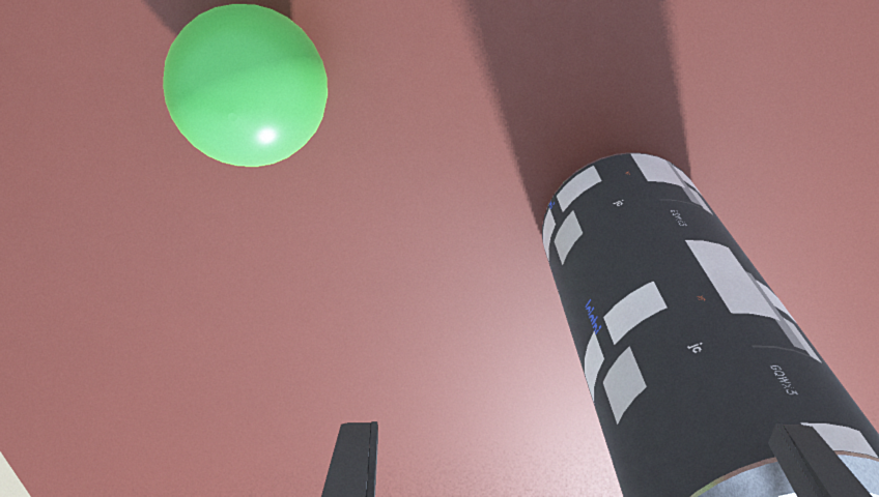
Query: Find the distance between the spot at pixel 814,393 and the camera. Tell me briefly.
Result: I'd estimate 14.5 centimeters.
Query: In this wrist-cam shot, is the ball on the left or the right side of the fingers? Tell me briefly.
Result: For the ball, it's left.
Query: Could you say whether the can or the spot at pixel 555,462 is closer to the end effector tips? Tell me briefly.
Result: It would be the can.
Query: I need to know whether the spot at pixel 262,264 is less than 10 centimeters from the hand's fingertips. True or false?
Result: false
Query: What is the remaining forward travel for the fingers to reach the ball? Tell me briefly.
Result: Something like 8.9 centimeters.
